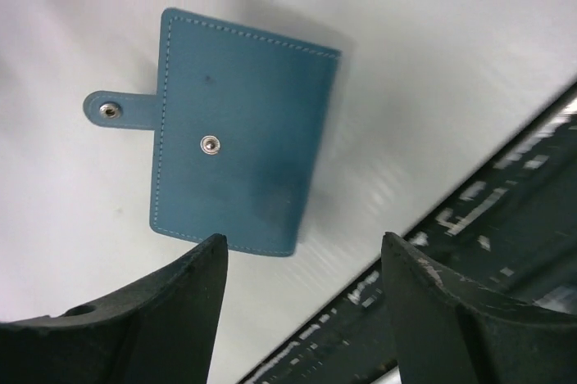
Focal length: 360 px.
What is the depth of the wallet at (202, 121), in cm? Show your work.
Physical span ≈ 10.0 cm
Endpoints: (174, 237), (227, 22)
Span in pixels = √((227 − 174)² + (237 − 22)²) = 221 px
Depth = focal length × physical span / span in pixels = 360 × 10.0 / 221 = 16.3 cm
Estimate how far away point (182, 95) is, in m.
0.147
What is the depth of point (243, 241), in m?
0.175
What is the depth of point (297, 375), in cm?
22.4
